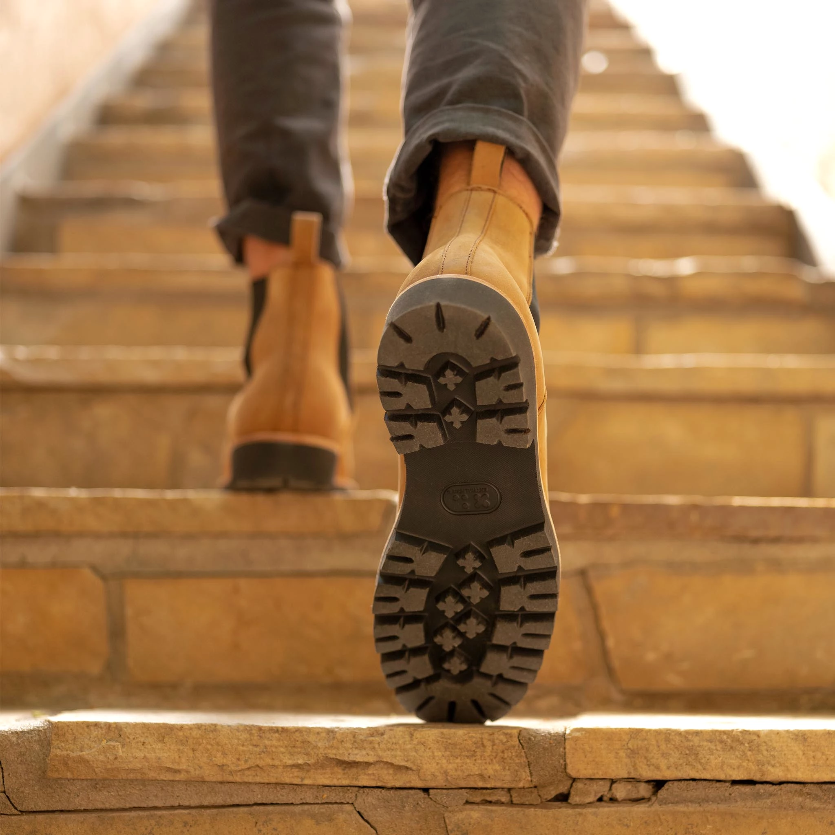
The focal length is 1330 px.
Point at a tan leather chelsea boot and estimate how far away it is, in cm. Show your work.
Pixel: (469, 455)
Edges: (461, 718), (478, 142)
Size in pixels = √((478 - 461)² + (718 - 142)²) = 576 px
Actual size ≈ 36.6 cm
Distance = focal length · actual size / size in pixels = 1330 · 36.6 / 576 = 84.5 cm
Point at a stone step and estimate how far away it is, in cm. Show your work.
Pixel: (582, 222)
Edges: (21, 216), (792, 222)
Size in pixels = √((792 - 21)² + (222 - 216)²) = 771 px
Actual size ≈ 113.9 cm
Distance = focal length · actual size / size in pixels = 1330 · 113.9 / 771 = 196.5 cm
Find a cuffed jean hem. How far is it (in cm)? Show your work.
Pixel: (424, 175)
Edges: (386, 189), (548, 148)
Size in pixels = √((548 - 386)² + (189 - 148)²) = 167 px
Actual size ≈ 11.1 cm
Distance = focal length · actual size / size in pixels = 1330 · 11.1 / 167 = 88.4 cm
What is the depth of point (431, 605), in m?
0.85
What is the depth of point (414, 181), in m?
0.90
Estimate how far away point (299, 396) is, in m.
1.10
